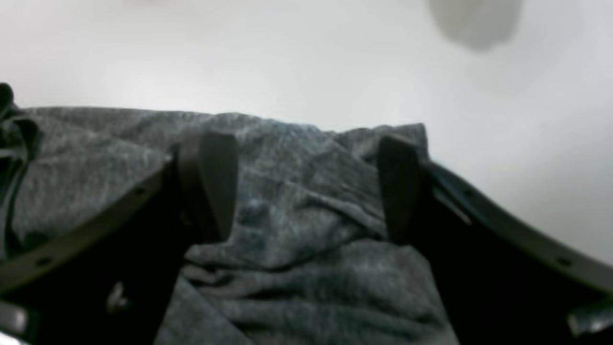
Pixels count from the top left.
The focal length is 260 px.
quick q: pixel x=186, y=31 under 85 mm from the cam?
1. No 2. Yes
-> 1. No
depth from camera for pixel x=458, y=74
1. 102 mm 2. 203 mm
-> 2. 203 mm
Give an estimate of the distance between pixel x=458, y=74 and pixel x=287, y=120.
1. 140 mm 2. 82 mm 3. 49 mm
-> 1. 140 mm
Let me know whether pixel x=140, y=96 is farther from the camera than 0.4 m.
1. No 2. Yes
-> 1. No
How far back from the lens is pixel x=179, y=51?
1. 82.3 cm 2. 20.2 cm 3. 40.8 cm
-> 2. 20.2 cm
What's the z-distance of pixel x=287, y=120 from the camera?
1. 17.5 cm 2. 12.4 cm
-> 1. 17.5 cm
